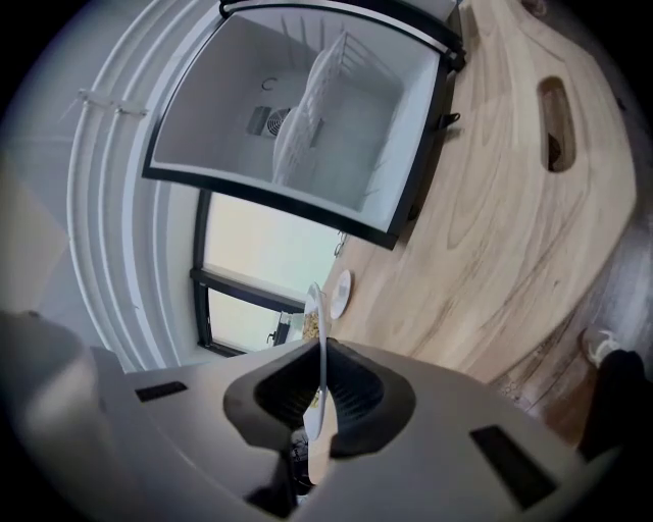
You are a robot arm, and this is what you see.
From the camera, how far is point x=299, y=271? Round it.

The picture puts point x=299, y=271 at a depth of 1.14 m.

Which is closer to the camera if you compare point x=291, y=286 and point x=259, y=217?

Of point x=291, y=286 and point x=259, y=217, the camera is closer to point x=259, y=217.

From this vantage point, how far off is point x=423, y=154? Round it.

From the viewpoint of this photo, point x=423, y=154 is 0.17 m away.

Which object, point x=279, y=304 or point x=444, y=356, has more distance to the camera?

Comparing how far point x=279, y=304 and point x=444, y=356 are from the camera, the farther is point x=279, y=304.

